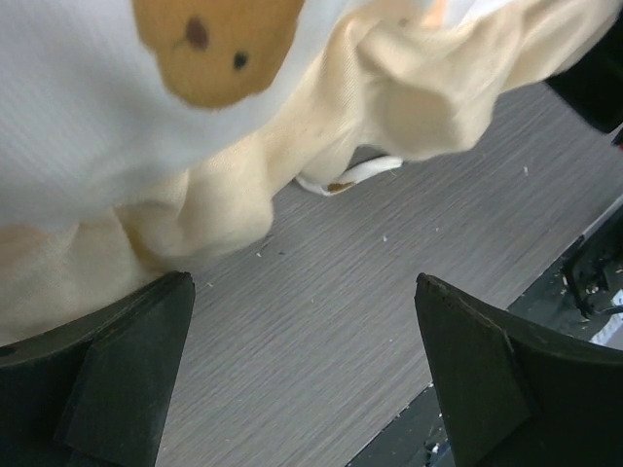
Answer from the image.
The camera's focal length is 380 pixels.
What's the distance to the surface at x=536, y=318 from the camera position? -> The camera is 356 millimeters from the surface at x=536, y=318.
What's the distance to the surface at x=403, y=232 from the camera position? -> The camera is 285 millimeters from the surface at x=403, y=232.
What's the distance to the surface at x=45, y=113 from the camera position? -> The camera is 62 millimeters from the surface at x=45, y=113.
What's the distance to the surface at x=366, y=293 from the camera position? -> The camera is 276 millimeters from the surface at x=366, y=293.
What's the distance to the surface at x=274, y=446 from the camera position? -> The camera is 256 millimeters from the surface at x=274, y=446.
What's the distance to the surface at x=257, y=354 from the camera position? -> The camera is 246 millimeters from the surface at x=257, y=354.
